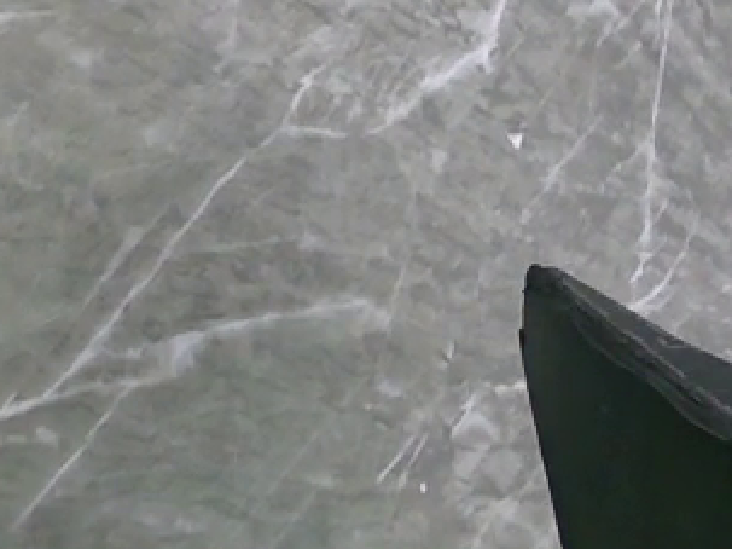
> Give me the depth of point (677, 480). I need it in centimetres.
9.6cm
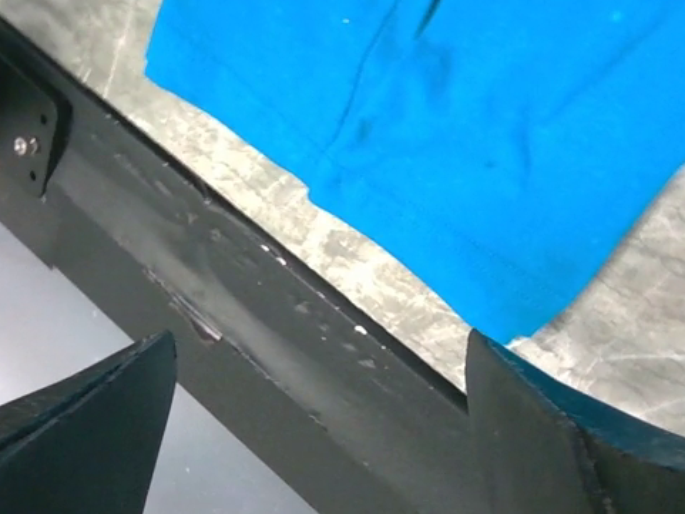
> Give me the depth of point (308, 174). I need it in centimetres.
24.9cm
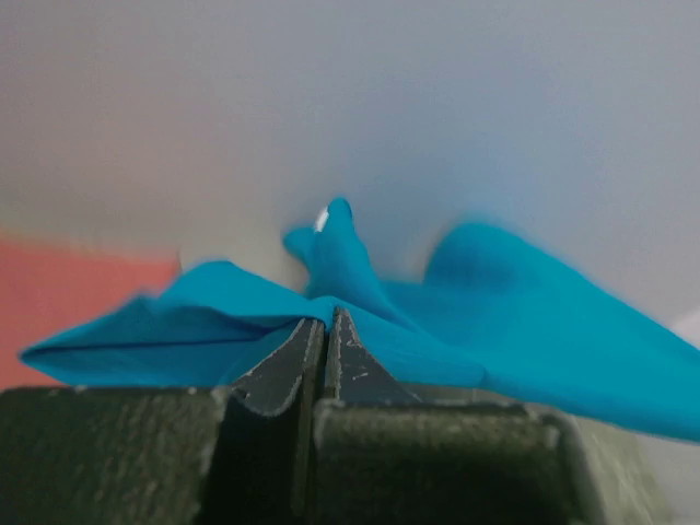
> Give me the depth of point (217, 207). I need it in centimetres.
56.4cm
